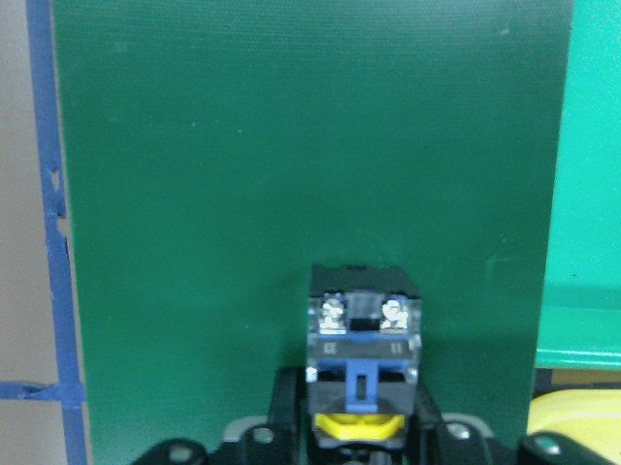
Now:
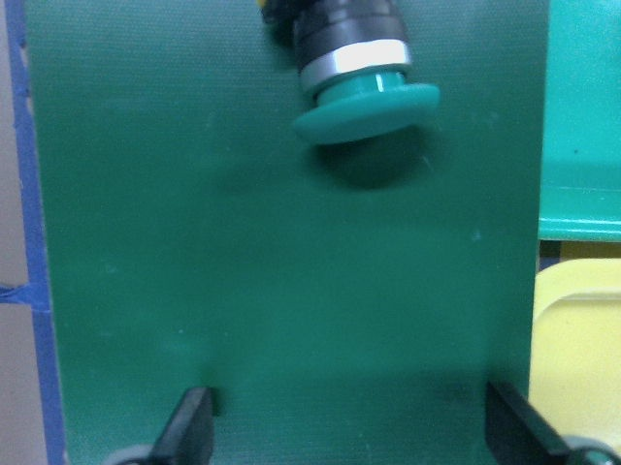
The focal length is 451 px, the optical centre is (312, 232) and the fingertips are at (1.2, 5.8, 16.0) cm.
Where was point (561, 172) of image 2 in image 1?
[559, 294]
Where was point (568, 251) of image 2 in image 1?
[560, 379]
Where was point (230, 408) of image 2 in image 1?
out of view
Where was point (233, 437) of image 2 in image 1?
out of view
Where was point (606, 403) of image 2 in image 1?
out of view
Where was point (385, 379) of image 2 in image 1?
out of view
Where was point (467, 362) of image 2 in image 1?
out of view
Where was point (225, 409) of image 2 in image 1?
out of view
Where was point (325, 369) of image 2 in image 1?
out of view
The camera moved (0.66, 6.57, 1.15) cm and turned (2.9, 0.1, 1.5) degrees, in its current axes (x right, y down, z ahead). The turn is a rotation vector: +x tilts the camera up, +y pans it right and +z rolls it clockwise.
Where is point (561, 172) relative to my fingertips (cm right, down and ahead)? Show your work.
Match in image 1: (559, 294)
Lens distortion: small
With the camera's turn undone = (559, 294) rotated by (-2.9, -0.1, -1.5) degrees = (562, 311)
Shift in y = 311 - 172 = 139 px
Pixels from centre = 311 - 232 = 79 px
Depth = (focal length × move down - pixels from centre × move ahead) / shift = (451 × 6.57 - 79 × 1.15) / 139 = (2963.07 - 90.85) / 139 = 2872.22 / 139 = 20.7 cm
Right of the camera = (x - centre x) × depth / focal length = (561 - 312) × 20.7 / 451 = 11.4 cm
Down from the camera = (y - centre y) × depth / focal length = (172 - 232) × 20.7 / 451 = -2.8 cm
From the fingertips = (right, down, depth) - fingertips = (11.4, -2.8, 20.7) - (1.2, 5.8, 16.0) = (10.2, -8.6, 4.7) cm
Between the fingers? no
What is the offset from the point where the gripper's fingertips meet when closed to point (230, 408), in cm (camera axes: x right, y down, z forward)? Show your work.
Match in image 1: out of view, so can't triangulate
Depth ≈ 14.1 cm
Right of the camera = (x - centre x) × depth / focal length = (230 - 312) × 14.1 / 451 = -2.6 cm
Down from the camera = (y - centre y) × depth / focal length = (408 - 232) × 14.1 / 451 = 5.5 cm
From the fingertips = (right, down, depth) - fingertips = (-2.6, 5.5, 14.1) - (1.2, 5.8, 16.0) = (-3.8, -0.3, -1.9) cm
Between the fingers? maybe
